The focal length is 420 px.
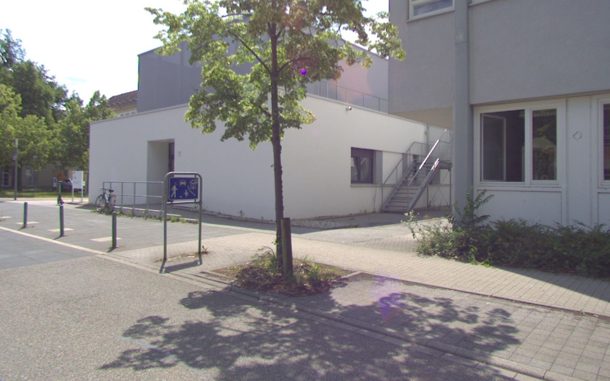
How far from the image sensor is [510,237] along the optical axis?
293 inches

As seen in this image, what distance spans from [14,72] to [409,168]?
152 feet

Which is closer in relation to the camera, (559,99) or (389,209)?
(559,99)

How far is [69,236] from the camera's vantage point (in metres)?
11.5

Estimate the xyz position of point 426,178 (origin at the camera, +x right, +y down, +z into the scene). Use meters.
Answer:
(5.62, -0.56, 19.21)

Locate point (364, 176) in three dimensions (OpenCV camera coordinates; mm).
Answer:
(2877, -643, 20169)

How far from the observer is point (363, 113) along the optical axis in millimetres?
17707

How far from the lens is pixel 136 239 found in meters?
10.5

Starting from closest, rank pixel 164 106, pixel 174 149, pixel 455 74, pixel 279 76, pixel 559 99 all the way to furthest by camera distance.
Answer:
pixel 279 76, pixel 559 99, pixel 455 74, pixel 174 149, pixel 164 106

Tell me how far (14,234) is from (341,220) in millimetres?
9878

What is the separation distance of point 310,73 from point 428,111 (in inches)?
217

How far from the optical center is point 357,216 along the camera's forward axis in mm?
16768

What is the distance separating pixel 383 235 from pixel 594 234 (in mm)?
5334

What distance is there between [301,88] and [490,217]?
5.43m

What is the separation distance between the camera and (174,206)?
59.1 ft

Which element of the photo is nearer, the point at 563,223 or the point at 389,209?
the point at 563,223

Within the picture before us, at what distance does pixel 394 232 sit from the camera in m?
12.1

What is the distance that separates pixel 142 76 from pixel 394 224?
53.0 ft

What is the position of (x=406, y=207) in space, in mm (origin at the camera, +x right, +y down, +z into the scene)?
(4407, 724, 18128)

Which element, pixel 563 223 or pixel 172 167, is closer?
pixel 563 223

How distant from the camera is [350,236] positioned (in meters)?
10.8

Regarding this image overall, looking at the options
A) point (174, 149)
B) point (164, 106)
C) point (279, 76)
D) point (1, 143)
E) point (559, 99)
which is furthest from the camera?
point (1, 143)

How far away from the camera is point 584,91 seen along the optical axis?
8135 millimetres
